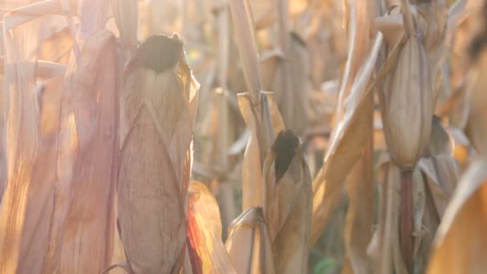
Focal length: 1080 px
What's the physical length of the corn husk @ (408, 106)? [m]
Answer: 0.18 metres.
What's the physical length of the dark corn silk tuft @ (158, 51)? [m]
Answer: 0.07 metres.
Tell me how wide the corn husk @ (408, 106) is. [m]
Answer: 0.06 metres.
